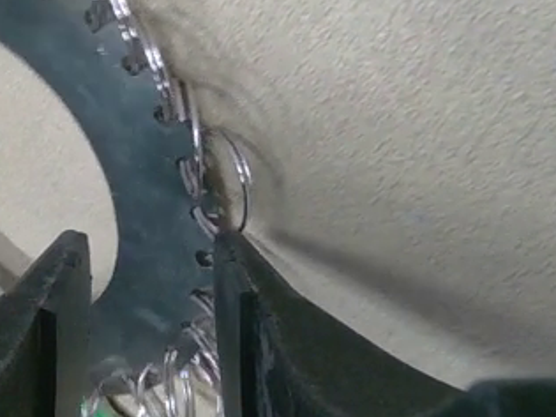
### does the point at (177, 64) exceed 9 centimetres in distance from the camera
Yes

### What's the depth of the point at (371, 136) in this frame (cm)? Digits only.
13.1

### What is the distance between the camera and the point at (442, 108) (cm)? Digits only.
12.2

